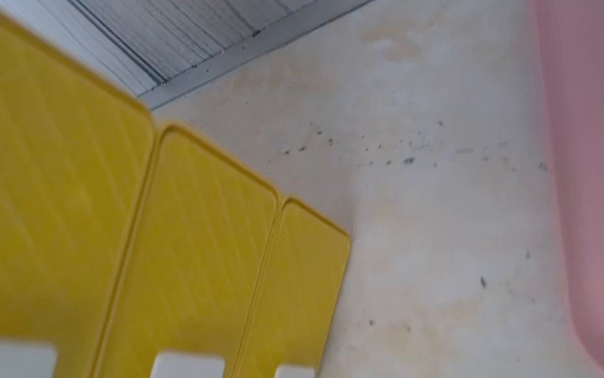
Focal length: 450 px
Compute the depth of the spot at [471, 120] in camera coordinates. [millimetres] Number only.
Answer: 263
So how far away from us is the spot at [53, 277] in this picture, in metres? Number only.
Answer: 0.132
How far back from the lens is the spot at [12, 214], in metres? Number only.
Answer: 0.123
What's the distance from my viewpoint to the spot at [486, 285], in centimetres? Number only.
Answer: 22.9
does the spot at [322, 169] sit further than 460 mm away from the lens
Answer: no
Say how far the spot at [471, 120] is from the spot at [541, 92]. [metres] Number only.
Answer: 0.035
